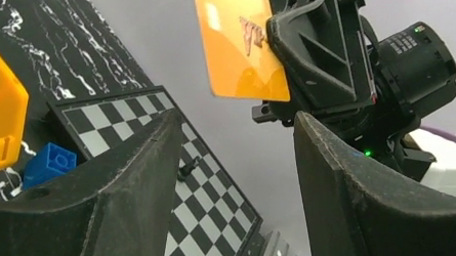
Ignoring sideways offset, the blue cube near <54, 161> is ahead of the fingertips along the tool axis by 10 cm.
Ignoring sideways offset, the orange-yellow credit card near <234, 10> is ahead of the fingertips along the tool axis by 3 cm.
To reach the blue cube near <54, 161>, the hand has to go left.
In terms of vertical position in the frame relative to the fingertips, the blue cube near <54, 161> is further down.
